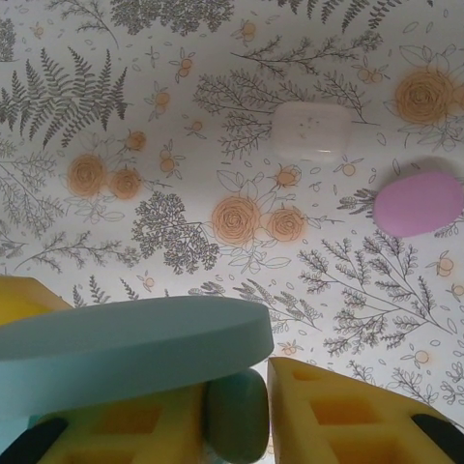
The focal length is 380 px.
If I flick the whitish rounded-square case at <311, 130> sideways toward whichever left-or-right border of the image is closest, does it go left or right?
Right.
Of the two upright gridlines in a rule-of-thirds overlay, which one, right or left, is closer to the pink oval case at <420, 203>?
Right.
